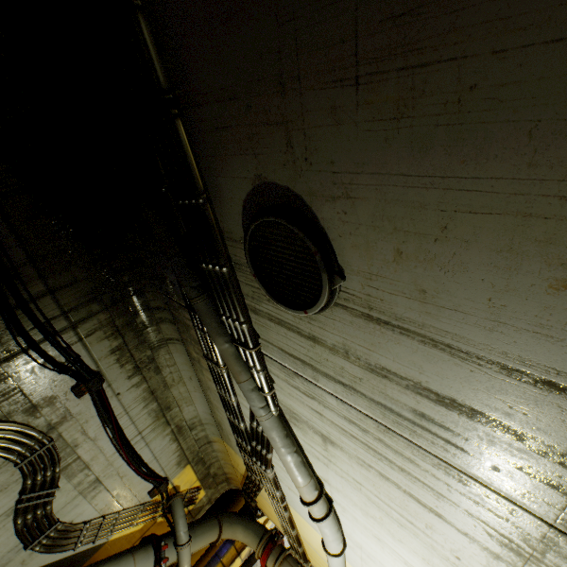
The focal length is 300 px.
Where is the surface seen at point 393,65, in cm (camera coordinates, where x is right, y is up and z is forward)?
(43, 85, 118)

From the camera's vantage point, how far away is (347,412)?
260 centimetres

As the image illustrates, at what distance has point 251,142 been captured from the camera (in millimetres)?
1869

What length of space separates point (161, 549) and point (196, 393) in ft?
9.01

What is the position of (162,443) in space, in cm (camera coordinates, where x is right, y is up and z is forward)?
(-233, -306, 579)

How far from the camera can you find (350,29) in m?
1.22

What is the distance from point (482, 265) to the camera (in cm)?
131

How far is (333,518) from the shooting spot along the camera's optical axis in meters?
3.74

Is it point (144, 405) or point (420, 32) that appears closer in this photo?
point (420, 32)

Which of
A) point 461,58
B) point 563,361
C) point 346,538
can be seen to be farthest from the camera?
point 346,538

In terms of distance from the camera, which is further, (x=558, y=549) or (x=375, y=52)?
(x=558, y=549)

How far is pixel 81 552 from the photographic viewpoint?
514 cm

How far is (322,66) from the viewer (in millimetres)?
1361

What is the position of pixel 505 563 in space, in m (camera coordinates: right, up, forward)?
(1.54, -1.95, 2.14)

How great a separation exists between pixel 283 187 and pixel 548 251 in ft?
4.34

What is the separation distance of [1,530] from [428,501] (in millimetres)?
5541

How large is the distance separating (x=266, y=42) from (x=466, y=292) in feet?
5.08

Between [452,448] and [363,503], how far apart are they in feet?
5.95

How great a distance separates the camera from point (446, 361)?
1.67 m

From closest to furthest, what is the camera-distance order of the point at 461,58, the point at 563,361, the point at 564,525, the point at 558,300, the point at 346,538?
the point at 461,58, the point at 558,300, the point at 563,361, the point at 564,525, the point at 346,538

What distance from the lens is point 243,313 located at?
9.23ft

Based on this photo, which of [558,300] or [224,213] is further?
[224,213]

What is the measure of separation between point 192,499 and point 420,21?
8450mm
